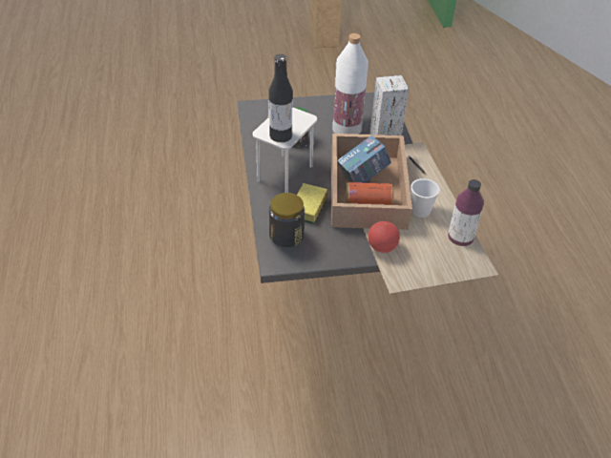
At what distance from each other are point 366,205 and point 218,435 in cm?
110.2

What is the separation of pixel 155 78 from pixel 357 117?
222.4 centimetres

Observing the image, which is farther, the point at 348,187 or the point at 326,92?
the point at 326,92

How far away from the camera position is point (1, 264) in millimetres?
2900

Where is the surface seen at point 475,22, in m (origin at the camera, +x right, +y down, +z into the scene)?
(1.110, -1.346, 4.469)

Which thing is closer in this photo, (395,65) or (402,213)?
(402,213)

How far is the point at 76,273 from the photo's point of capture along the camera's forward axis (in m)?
2.88

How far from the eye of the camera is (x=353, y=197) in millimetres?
1785

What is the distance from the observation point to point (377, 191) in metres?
1.79

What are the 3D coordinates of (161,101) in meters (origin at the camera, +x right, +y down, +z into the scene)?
(-0.788, -0.699, 3.763)

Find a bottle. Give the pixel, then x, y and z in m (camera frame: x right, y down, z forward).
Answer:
[281,102], at (-0.059, -0.308, 1.674)

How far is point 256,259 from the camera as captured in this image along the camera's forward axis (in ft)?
9.70

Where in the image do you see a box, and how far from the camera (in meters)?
(389, 106), 1.920 meters

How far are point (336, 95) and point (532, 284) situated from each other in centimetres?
140.2

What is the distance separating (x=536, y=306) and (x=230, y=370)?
49.82 inches

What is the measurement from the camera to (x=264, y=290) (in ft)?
9.30

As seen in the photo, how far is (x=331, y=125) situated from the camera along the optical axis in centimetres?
209.4

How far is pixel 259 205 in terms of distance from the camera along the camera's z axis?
1835 mm

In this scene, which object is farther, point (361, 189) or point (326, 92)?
point (326, 92)
